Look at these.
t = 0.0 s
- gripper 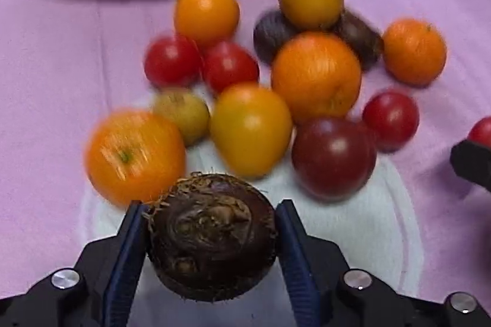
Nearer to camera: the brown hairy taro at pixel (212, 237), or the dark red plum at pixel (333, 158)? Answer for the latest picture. the brown hairy taro
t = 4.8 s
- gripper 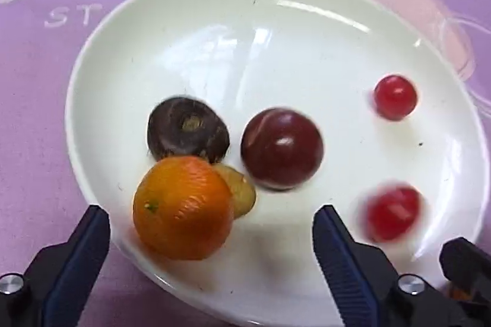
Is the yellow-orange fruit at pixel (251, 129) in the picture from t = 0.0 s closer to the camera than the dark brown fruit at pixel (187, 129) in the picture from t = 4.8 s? yes
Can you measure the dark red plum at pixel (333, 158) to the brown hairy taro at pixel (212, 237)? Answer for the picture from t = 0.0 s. 66 mm
